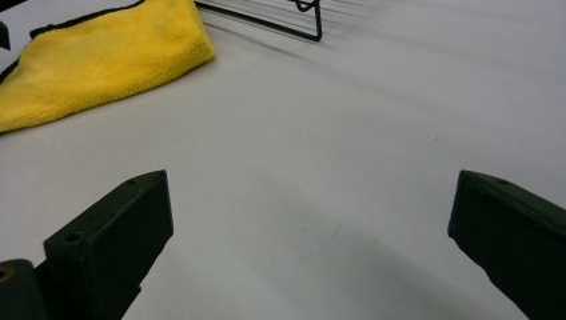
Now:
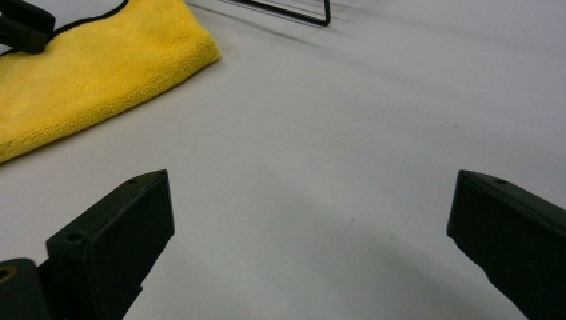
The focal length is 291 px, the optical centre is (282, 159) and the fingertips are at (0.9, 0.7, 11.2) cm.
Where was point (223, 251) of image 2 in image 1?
[216, 254]
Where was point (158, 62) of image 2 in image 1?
[155, 57]
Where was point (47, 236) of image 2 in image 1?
[44, 236]
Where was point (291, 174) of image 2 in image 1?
[282, 180]
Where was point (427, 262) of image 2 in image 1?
[408, 265]
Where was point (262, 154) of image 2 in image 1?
[255, 158]
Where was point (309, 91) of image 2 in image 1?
[300, 102]
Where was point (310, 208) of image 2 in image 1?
[299, 214]
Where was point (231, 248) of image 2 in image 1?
[224, 252]
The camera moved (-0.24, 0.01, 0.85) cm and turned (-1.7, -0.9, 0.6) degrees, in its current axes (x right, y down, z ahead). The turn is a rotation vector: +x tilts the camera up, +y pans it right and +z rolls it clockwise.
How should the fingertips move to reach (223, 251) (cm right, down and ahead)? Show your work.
In image 1: (216, 254)
Lens distortion: small
Corrected for the turn = (216, 254) rotated by (1.7, 0.9, -0.6) degrees = (222, 245)
Disparity in y = 245 − 251 = -6 px, too small to triangulate
Depth by eye ≈ 14.2 cm
Right of the camera = (x − centre x) × depth ÷ focal length = (223 − 282) × 14.2 ÷ 291 = -2.9 cm
Down from the camera = (y − centre y) × depth ÷ focal length = (251 − 159) × 14.2 ÷ 291 = 4.5 cm
From the fingertips = (right, down, depth) − fingertips = (-2.9, 4.5, 14.2) − (0.9, 0.7, 11.2) = (-3.8, 3.8, 3.0) cm
Would the fingertips close on that exact spot? no
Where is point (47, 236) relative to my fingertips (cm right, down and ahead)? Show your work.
In image 1: (44, 236)
Lens distortion: small
Corrected for the turn = (44, 236) rotated by (1.7, 0.9, -0.6) degrees = (54, 228)
Disparity in y = 228 − 236 = -8 px, too small to triangulate
Depth by eye ≈ 16.6 cm
Right of the camera ≈ -13.6 cm
Down from the camera ≈ 4.4 cm
From the fingertips = (right, down, depth) − fingertips = (-13.6, 4.4, 16.6) − (0.9, 0.7, 11.2) = (-14.5, 3.7, 5.4) cm
Would the fingertips close on that exact spot? no
